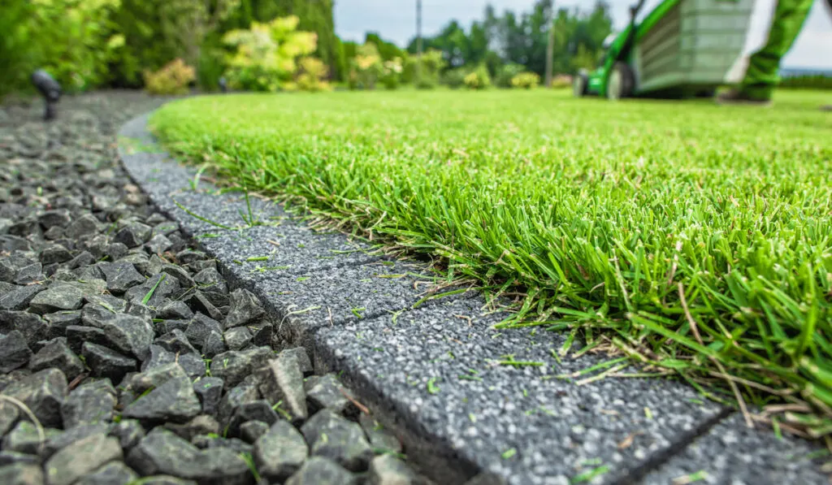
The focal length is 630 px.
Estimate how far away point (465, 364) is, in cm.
63.4
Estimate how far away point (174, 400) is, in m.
0.625
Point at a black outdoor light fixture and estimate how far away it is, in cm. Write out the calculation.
Position in the image: (47, 91)
Opposite edges: (41, 69), (54, 116)
Size in pixels = sqrt((54 - 41)^2 + (116 - 69)^2) = 49 px
Physical size ≈ 15.0 cm
Depth = focal length * physical size / size in pixels = 630 * 15.0 / 49 = 192.9 cm
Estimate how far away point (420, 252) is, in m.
0.786
